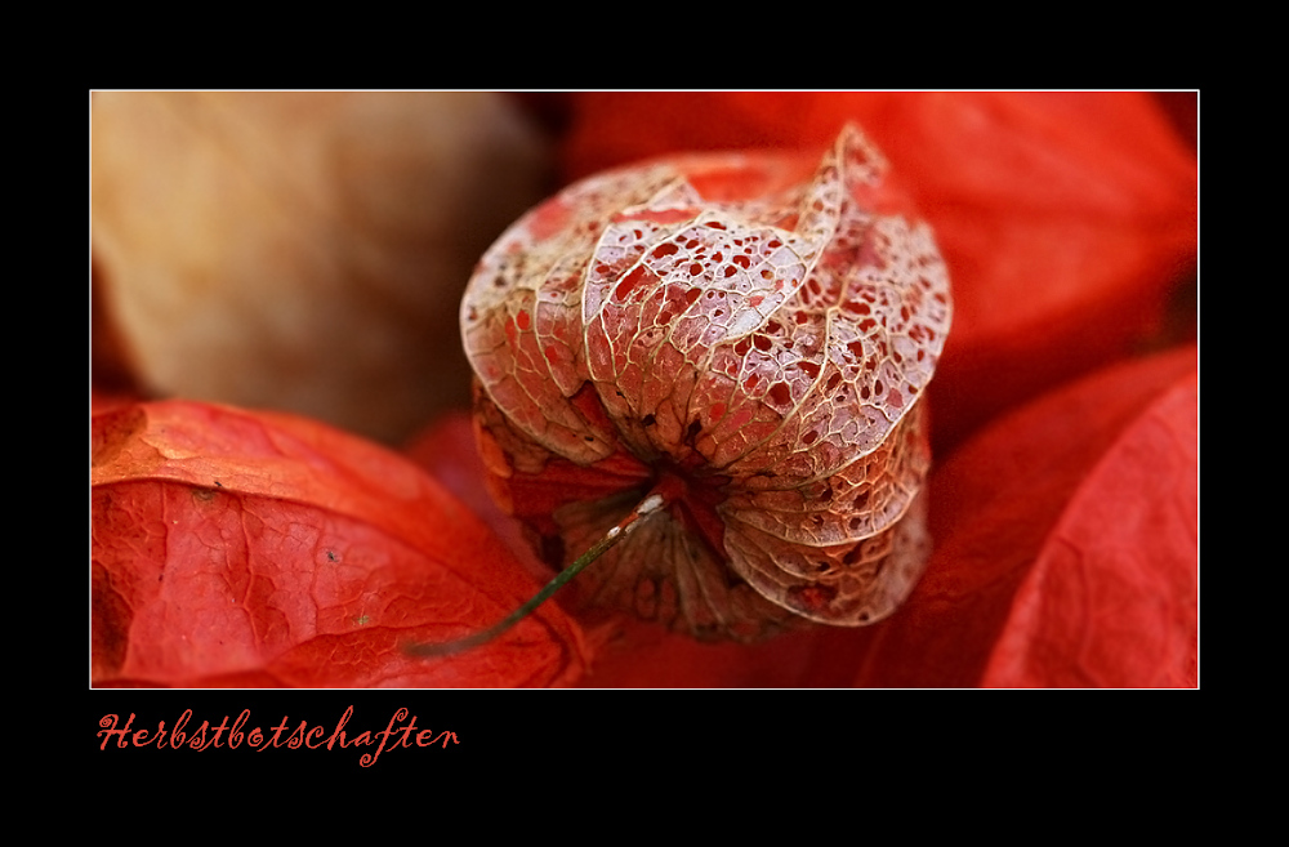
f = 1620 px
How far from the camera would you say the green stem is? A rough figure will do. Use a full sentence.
From the viewpoint of this photo, the green stem is 136 mm away.
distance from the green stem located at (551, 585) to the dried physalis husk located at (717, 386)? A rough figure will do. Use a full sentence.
Taking depth into account, the green stem located at (551, 585) and the dried physalis husk located at (717, 386) are 23 mm apart.
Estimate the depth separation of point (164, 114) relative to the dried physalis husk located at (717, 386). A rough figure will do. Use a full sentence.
Subtracting the depth of the dried physalis husk located at (717, 386) from that of point (164, 114) gives 33 mm.
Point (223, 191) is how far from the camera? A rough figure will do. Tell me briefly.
The range from the camera to point (223, 191) is 168 mm.
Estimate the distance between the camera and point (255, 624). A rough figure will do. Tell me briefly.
The range from the camera to point (255, 624) is 136 mm.
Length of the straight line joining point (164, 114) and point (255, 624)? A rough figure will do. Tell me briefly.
Between point (164, 114) and point (255, 624), the distance is 56 mm.
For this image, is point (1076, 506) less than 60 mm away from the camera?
No
